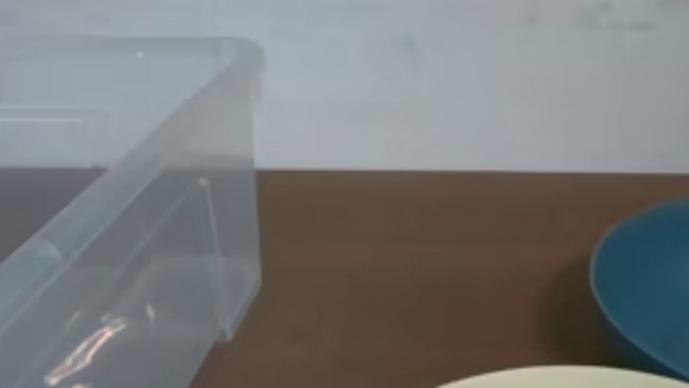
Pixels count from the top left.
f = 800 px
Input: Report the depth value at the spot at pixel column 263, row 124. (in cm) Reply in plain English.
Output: Measured from the camera, the spot at pixel column 263, row 124 is 64.5 cm away.
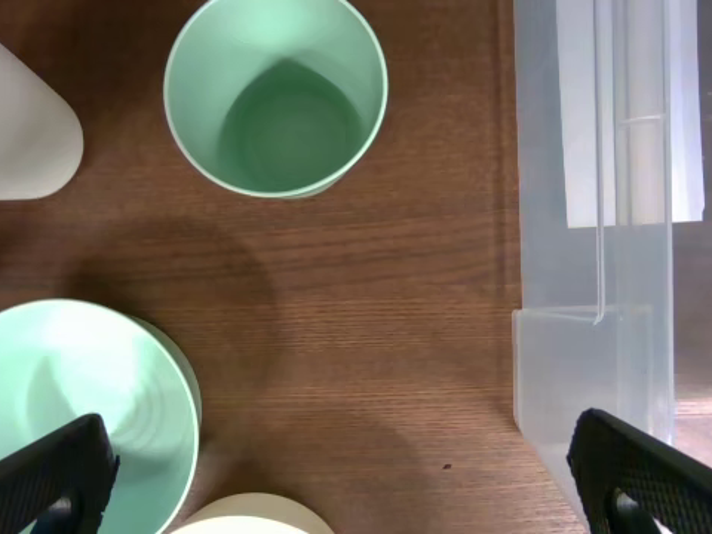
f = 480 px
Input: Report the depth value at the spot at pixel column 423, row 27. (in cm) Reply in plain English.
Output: Measured from the camera, the spot at pixel column 423, row 27 is 25.2 cm away.
